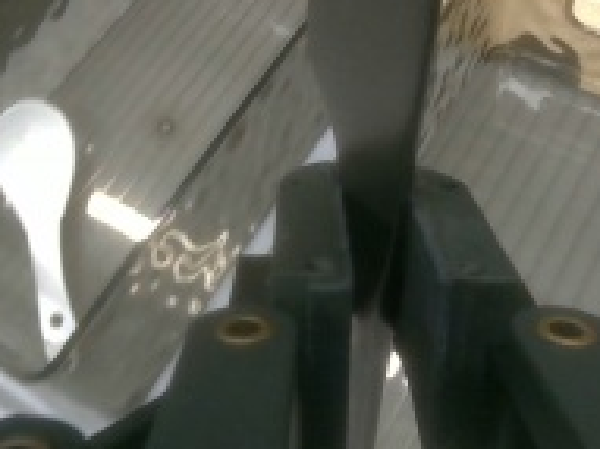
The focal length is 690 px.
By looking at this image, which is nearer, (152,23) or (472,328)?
(472,328)

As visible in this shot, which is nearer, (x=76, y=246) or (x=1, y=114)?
(x=76, y=246)

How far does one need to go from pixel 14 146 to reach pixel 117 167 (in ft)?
0.167

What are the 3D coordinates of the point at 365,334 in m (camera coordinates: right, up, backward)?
(0.009, -0.014, -0.092)

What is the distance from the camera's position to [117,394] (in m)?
0.269

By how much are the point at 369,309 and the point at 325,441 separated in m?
0.021

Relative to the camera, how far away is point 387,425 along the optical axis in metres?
0.275

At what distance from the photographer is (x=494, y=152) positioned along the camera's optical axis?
318mm

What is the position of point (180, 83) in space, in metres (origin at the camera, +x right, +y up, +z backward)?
(-0.064, 0.076, -0.363)

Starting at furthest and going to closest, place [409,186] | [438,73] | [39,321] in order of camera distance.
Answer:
[39,321] > [438,73] > [409,186]

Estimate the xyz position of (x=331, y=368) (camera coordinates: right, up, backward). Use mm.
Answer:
(3, -15, -73)

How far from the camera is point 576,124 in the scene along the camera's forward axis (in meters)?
0.318

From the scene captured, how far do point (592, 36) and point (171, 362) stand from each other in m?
0.239

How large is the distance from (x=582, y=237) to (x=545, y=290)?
3.1 cm

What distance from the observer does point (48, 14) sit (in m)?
0.347

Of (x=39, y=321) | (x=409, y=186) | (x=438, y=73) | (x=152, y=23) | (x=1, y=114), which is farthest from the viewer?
(x=152, y=23)

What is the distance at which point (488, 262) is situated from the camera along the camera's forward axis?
0.074m

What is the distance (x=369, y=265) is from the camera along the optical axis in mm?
91

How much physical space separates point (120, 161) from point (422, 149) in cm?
15.1

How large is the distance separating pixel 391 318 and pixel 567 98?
271 mm

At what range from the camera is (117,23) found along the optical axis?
1.275 feet

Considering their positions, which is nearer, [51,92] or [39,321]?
[39,321]

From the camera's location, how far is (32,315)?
317 millimetres
